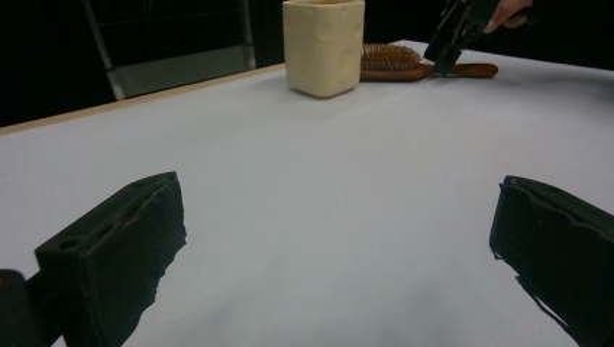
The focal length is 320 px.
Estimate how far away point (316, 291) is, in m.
0.170
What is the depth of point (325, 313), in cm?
16.0
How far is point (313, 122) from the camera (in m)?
0.354
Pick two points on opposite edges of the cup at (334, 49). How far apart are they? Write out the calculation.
Actual span ≈ 9.9 cm
Opposite edges: (284, 49), (361, 49)
Span in the image = 361 − 284 = 77 px
